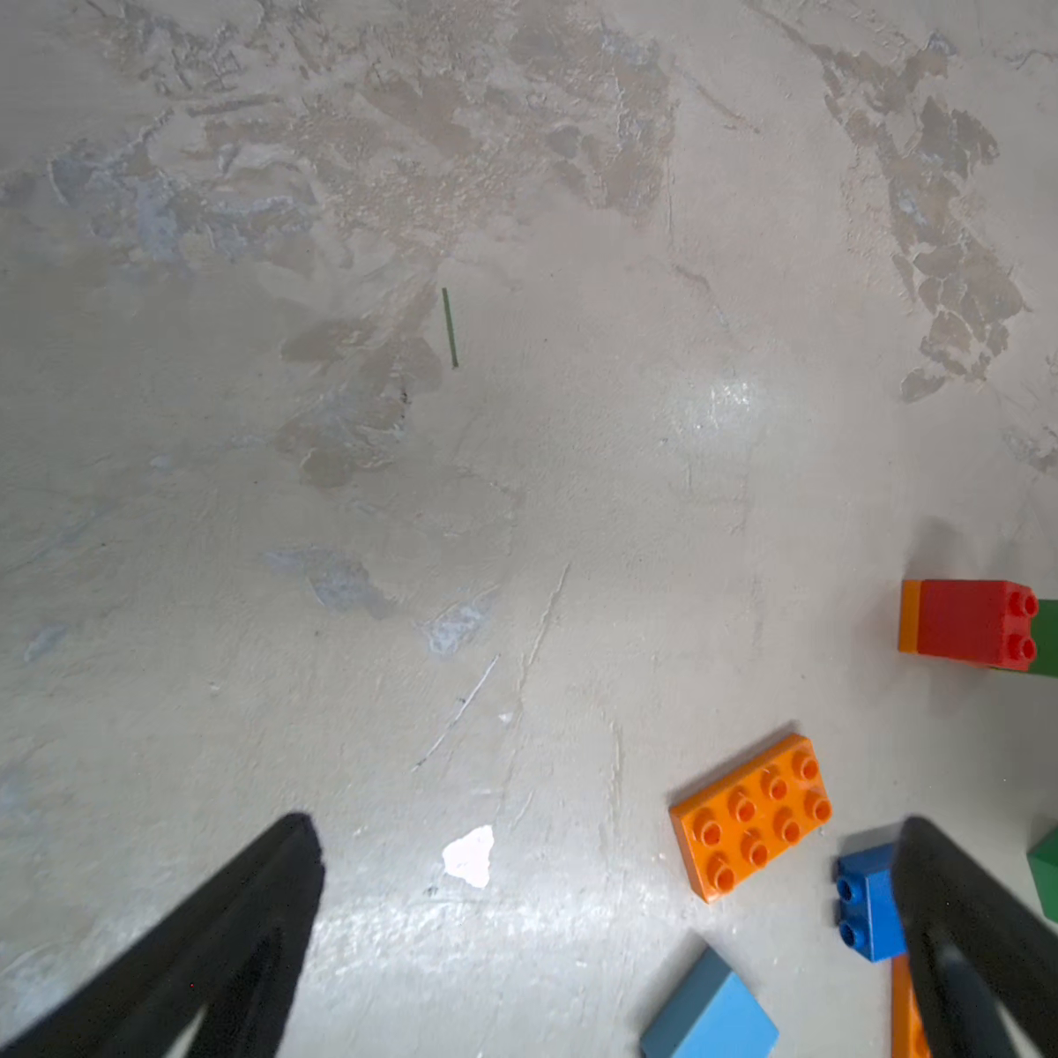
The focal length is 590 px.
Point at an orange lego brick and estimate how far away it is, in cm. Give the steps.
Position in the image: (758, 809)
Endpoints: (684, 859), (819, 777)
Size in the image = sqrt((819 - 684)^2 + (859 - 777)^2) = 158 px
True size: about 6.2 cm
Depth = focal length * true size / size in the image = 590 * 6.2 / 158 = 23.2 cm
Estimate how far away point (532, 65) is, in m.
0.232
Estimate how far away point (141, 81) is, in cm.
18.1
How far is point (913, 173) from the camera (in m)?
0.309
